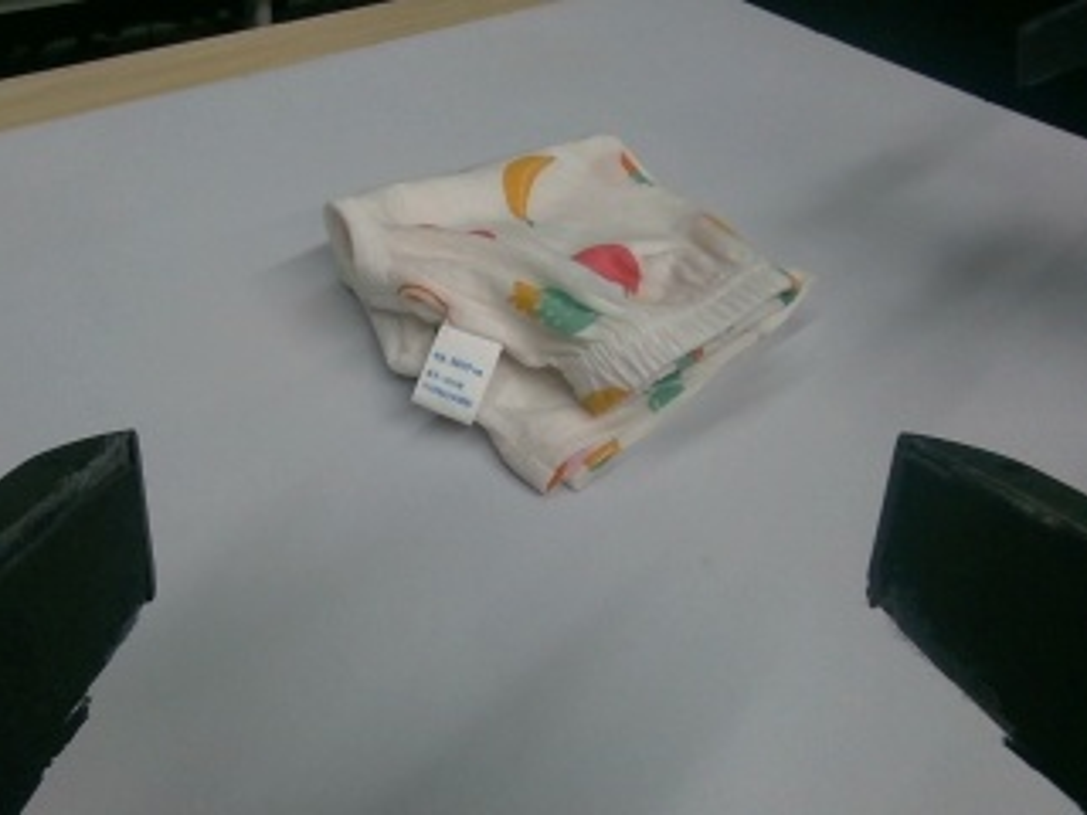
the paper-like tag at (x=456, y=371) width across (mm): 21
line length the folded garment at (x=565, y=297) to the paper-like tag at (x=456, y=371) (mm): 42
the paper-like tag at (x=456, y=371) observed depth (mm): 229
the folded garment at (x=565, y=297) distance to camera (mm): 232
